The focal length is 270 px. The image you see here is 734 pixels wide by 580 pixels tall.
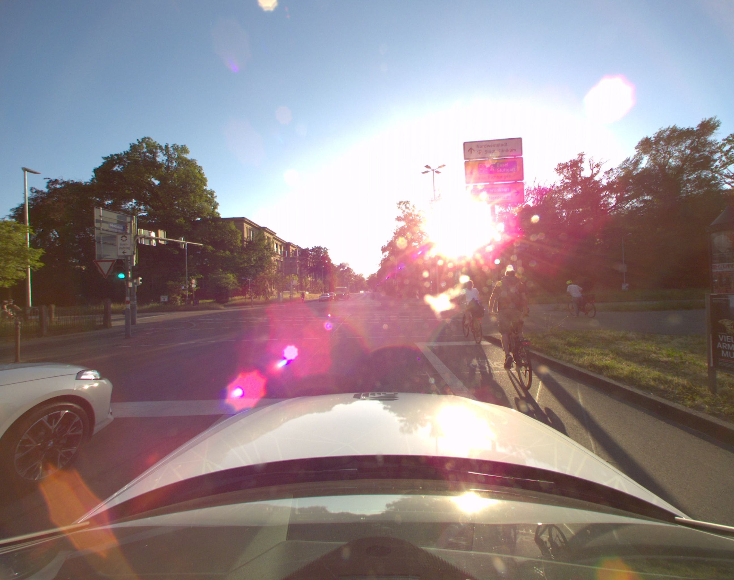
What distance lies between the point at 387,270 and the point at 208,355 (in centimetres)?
4690

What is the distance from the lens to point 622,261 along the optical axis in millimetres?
36939

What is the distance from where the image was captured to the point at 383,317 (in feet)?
49.2

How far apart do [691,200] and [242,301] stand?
5953cm

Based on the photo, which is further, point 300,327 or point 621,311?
point 621,311

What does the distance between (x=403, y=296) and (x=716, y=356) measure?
1778 inches

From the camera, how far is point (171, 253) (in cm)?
4252

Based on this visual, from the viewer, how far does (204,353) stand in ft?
23.6

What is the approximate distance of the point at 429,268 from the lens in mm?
42709

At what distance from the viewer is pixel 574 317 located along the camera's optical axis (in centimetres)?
1209

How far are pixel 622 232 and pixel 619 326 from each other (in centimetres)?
4159

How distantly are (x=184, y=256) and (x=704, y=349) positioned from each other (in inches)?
2089

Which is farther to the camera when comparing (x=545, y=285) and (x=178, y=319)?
(x=545, y=285)

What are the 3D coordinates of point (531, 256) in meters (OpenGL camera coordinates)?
(21.32, 4.23, -36.78)

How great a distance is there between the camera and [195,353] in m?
7.25

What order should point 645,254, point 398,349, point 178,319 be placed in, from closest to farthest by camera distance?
point 398,349, point 178,319, point 645,254

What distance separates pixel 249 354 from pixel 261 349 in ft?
1.59

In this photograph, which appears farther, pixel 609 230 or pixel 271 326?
pixel 609 230

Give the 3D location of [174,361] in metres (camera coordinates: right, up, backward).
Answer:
(-4.72, -1.72, -6.56)

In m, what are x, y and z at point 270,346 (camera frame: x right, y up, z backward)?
(-2.90, -1.66, -7.88)

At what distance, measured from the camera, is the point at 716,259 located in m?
14.9

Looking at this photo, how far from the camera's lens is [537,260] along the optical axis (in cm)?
4057

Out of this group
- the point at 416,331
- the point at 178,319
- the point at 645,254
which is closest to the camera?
the point at 416,331
